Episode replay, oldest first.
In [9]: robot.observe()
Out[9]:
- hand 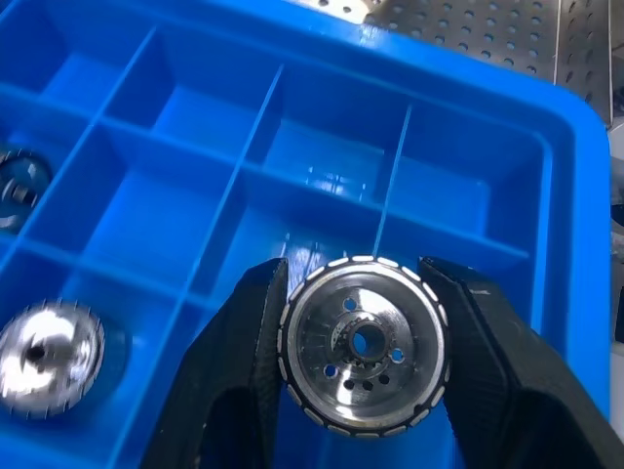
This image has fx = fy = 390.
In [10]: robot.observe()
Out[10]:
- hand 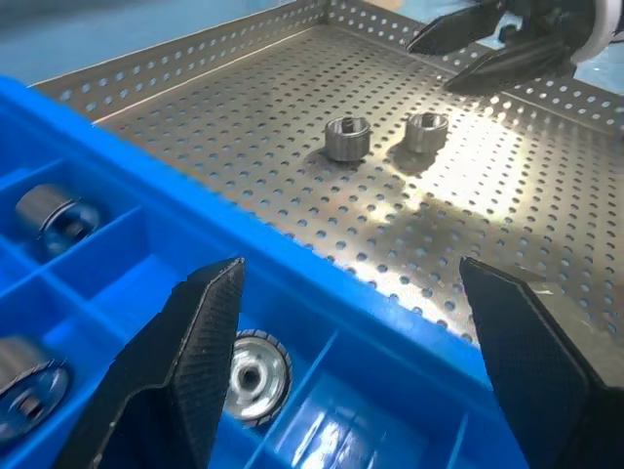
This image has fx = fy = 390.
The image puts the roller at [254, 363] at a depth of 14.7 cm.
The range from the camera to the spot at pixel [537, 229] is 29.1 cm.
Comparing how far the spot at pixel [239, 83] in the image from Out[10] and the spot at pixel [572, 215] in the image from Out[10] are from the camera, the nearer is the spot at pixel [572, 215] in the image from Out[10].
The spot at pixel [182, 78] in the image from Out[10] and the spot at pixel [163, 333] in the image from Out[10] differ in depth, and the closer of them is the spot at pixel [163, 333] in the image from Out[10].
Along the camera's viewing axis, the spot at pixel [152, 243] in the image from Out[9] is 15.8 cm out.
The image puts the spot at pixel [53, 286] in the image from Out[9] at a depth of 13.8 cm.
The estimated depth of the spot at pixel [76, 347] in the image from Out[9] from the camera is 12.3 cm.
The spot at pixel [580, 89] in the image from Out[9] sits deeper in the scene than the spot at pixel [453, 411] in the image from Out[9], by 14.1 cm.
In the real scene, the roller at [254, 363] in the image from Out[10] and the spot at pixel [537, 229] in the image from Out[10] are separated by 24.7 cm, point to point.
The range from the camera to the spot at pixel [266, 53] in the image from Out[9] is 15.0 cm.
